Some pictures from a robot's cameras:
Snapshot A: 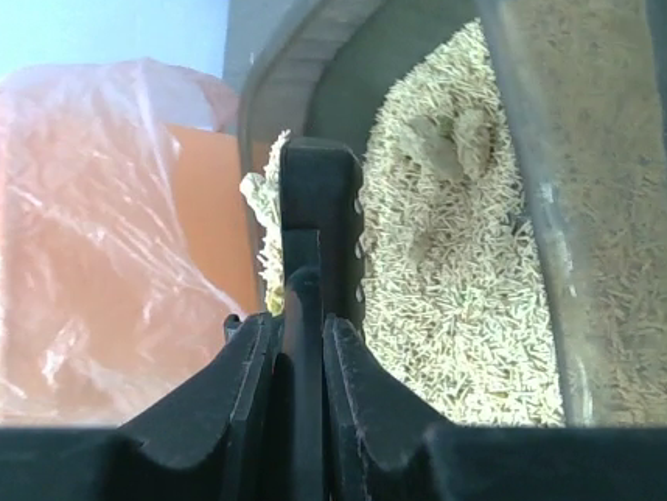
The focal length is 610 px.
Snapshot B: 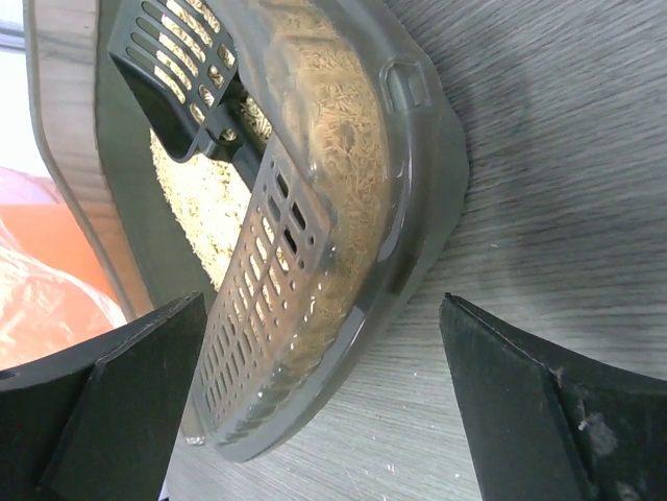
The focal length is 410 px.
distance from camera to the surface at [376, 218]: 11.6 centimetres
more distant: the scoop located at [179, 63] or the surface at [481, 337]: the scoop located at [179, 63]
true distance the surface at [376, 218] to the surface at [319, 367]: 6.7 centimetres
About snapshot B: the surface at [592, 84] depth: 13.1 centimetres
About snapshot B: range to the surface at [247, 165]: 22.7 centimetres
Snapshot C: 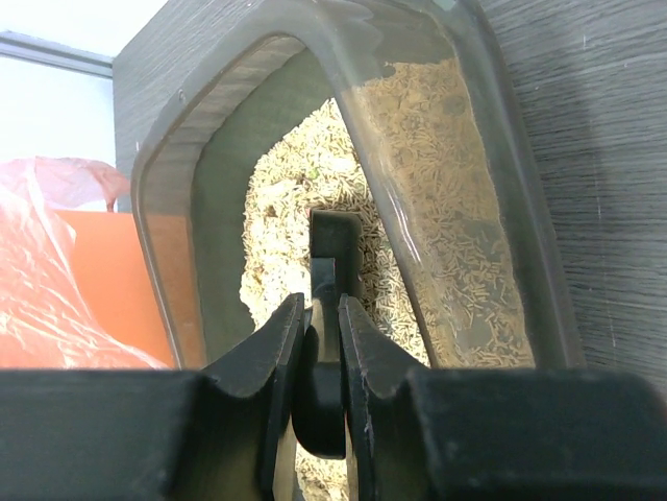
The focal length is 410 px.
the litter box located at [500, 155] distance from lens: 13.8 centimetres
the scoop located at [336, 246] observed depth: 20.2 centimetres
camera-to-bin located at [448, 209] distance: 12.9 centimetres
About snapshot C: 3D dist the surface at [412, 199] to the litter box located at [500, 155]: 3.9 centimetres
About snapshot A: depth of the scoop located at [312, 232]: 16.9 centimetres
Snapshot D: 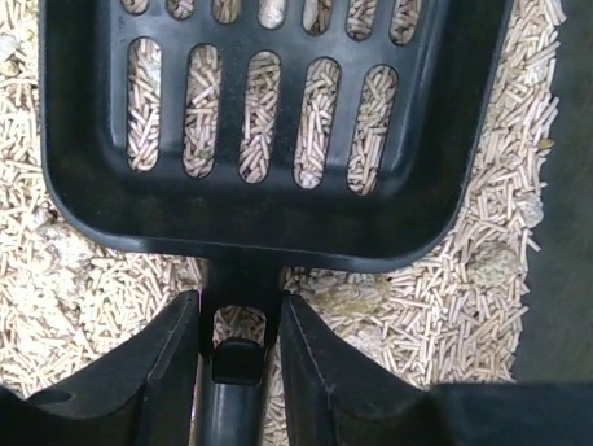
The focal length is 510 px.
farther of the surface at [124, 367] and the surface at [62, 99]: the surface at [62, 99]
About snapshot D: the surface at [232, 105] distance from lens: 14.0 centimetres
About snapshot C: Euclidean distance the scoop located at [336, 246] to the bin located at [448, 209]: 8.1 centimetres
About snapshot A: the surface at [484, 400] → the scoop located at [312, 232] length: 16.0 centimetres
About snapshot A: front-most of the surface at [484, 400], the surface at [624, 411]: the surface at [624, 411]
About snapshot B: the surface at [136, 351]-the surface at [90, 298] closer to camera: the surface at [136, 351]
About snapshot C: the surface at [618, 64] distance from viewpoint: 16.5 centimetres
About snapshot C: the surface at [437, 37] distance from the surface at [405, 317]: 13.9 centimetres
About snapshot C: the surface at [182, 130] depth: 23.6 centimetres
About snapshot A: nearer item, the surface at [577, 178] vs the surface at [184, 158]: the surface at [577, 178]
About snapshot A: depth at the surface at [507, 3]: 16.6 centimetres
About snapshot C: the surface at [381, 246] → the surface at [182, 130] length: 13.3 centimetres
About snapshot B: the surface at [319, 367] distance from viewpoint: 15.4 centimetres
